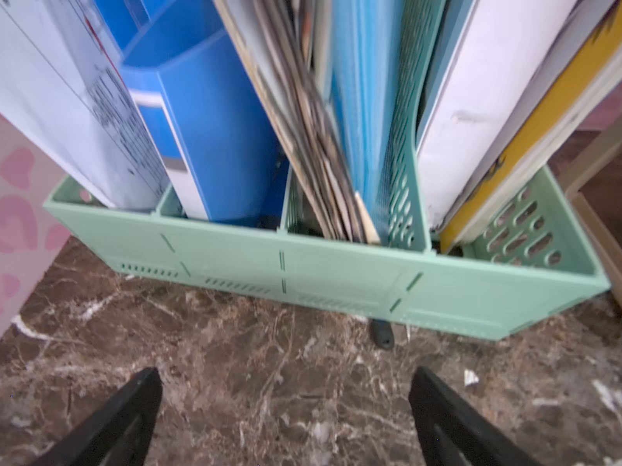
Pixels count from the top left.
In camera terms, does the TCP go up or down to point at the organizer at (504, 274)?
up
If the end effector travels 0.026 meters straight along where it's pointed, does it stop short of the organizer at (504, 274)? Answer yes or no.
yes
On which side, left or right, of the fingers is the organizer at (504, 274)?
right
